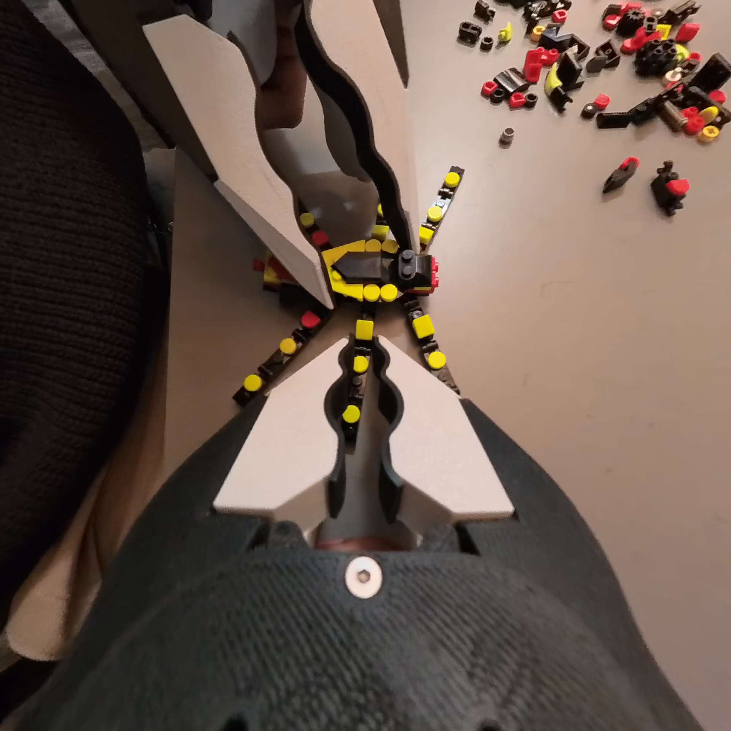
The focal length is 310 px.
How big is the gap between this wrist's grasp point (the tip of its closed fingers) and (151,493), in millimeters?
169

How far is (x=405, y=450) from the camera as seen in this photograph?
0.077 metres

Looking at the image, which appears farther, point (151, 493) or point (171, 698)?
point (151, 493)

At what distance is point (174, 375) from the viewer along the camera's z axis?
0.158 metres

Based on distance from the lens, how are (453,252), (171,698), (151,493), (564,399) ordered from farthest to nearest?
1. (151,493)
2. (453,252)
3. (564,399)
4. (171,698)

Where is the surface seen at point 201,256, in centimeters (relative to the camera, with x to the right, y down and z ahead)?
(-9.4, -6.3, 17.6)

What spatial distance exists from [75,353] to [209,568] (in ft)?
0.505

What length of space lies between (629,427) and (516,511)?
116mm

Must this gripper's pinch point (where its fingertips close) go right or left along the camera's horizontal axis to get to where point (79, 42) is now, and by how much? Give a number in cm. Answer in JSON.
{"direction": "left", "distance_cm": 50.2}

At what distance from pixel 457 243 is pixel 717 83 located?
0.591 ft

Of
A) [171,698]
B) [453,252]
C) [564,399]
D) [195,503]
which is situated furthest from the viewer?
[453,252]

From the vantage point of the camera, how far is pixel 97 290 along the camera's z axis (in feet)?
0.502

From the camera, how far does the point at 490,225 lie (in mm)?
170

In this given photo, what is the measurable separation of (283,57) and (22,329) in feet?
0.558

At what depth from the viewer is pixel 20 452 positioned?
145mm

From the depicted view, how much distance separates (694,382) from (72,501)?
12.59 inches

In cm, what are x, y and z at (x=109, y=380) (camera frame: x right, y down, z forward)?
(-13.2, 0.8, 15.9)

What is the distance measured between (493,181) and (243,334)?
166mm

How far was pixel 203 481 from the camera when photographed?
69mm

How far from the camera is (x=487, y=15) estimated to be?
0.205 m

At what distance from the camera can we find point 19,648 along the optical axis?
0.490 ft

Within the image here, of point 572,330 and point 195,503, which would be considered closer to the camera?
point 195,503

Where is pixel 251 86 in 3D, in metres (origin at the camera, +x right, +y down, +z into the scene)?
(-0.038, -0.093, 0.102)

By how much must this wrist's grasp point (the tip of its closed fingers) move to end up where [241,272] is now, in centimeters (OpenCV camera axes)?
(-7.0, -3.8, 2.0)

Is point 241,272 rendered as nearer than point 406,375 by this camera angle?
No

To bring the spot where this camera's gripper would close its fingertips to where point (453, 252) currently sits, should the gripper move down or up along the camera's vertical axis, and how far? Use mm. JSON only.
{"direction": "up", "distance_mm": 47}

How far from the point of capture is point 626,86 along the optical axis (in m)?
0.187
